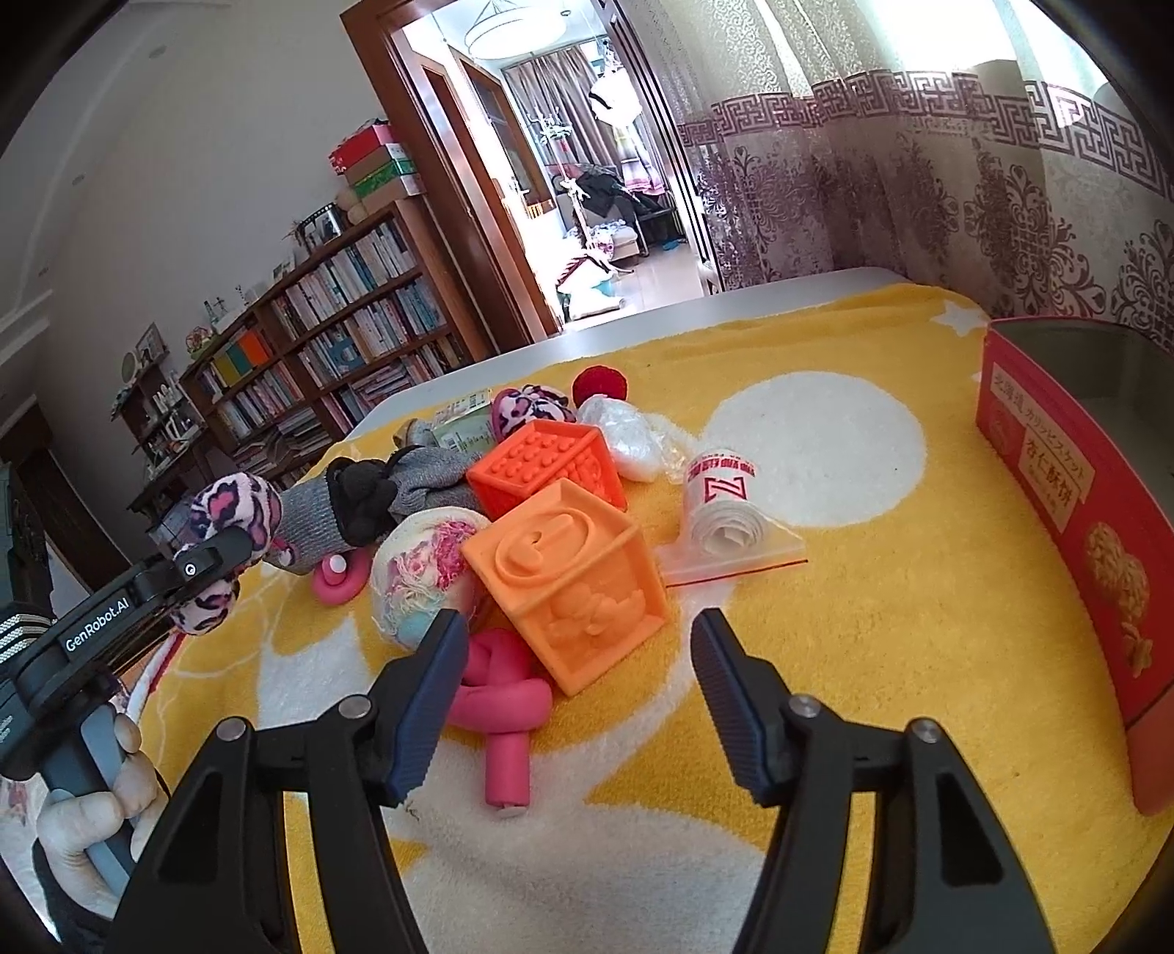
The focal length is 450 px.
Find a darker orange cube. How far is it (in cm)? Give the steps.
Location: (550, 462)
Edge pixels: (467, 473), (613, 461)
Span in the image = √((613 - 467)² + (473 - 461)²) = 146 px
Actual span ≈ 7.4 cm
Depth = focal length × actual span / span in the image = 450 × 7.4 / 146 = 22.8 cm
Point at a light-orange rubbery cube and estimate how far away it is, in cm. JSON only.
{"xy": [573, 580], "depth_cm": 14.7}
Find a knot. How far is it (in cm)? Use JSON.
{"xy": [499, 704], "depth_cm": 13.9}
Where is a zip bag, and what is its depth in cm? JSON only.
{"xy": [723, 499], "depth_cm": 16.4}
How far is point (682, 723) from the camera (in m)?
0.137
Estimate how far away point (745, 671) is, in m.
0.085
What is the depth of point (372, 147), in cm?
105.4
